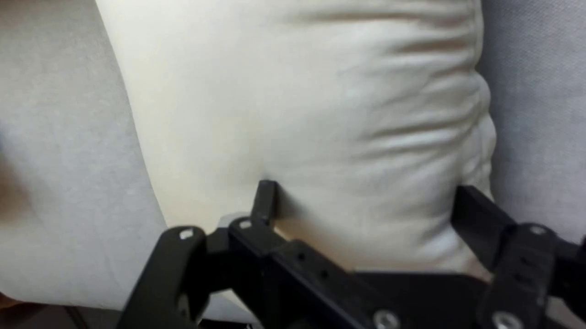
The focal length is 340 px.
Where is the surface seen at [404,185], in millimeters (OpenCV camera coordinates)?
(47, 9, 145)

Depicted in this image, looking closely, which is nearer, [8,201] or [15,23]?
[15,23]

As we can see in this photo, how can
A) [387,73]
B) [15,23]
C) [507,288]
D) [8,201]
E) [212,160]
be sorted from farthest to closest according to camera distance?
[8,201] > [15,23] > [212,160] > [387,73] > [507,288]

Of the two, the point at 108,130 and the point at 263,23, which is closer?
the point at 263,23

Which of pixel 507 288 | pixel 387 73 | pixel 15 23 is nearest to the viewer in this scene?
pixel 507 288

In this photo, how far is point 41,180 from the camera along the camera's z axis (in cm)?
45.0

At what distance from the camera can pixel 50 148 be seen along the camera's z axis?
42.1 cm

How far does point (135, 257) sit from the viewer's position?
1.530ft

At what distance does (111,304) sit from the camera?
54.2 centimetres

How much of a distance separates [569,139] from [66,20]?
0.44 m

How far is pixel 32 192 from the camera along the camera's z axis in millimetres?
466

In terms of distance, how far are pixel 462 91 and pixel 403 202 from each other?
0.05 metres

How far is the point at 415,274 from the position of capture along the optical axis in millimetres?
95

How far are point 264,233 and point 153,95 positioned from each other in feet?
0.36

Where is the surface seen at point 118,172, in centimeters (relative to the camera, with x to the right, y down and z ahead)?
(-21.3, 0.9, 40.6)

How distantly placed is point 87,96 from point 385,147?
36.4cm

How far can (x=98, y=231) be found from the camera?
18.27 inches

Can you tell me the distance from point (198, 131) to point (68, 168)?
349mm

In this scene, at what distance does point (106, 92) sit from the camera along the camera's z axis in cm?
36.5

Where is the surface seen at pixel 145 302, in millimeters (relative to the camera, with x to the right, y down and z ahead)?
(-36, 33, 81)

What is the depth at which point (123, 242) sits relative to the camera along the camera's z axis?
459 mm

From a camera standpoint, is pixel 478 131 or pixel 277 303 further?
pixel 478 131
